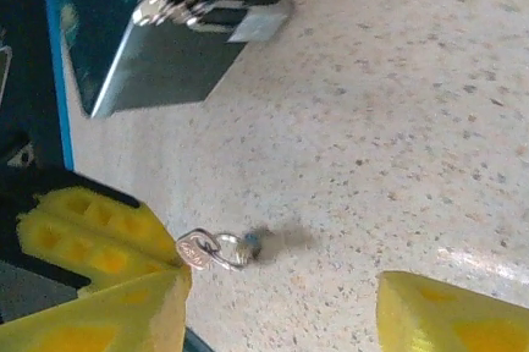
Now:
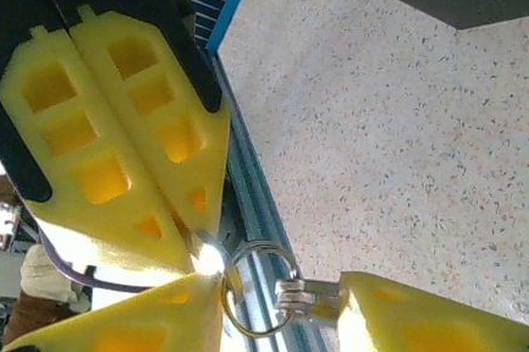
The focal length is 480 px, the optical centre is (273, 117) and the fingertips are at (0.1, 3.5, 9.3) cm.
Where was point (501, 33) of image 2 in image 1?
[223, 88]
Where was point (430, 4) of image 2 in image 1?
[177, 96]
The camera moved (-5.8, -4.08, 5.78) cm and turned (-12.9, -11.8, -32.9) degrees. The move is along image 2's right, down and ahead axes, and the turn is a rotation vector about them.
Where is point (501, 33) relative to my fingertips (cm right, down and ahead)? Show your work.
In image 1: (223, 88)
Lens distortion: small
With the camera's turn undone = (223, 88) rotated by (12.9, 11.8, 32.9) degrees = (374, -14)
Shift in x = 374 − 501 = -127 px
Pixels from centre = 374 − 273 = 101 px
Depth = (focal length × move right − pixels from centre × move ahead) / shift = (480 × (-5.8) − 101 × 5.78) / (-127) = (-2784 − 583.78) / (-127) = -3367.78 / (-127) = 26.5 cm
Right of the camera = (x − centre x) × depth / focal length = (501 − 273) × 26.5 / 480 = 12.6 cm
Down from the camera = (y − centre y) × depth / focal length = (33 − 117) × 26.5 / 480 = -4.6 cm
From the fingertips = (right, down, depth) − fingertips = (12.6, -4.6, 26.5) − (0.1, 3.5, 9.3) = (12.5, -8.1, 17.2) cm
Would the fingertips close on that exact spot? no
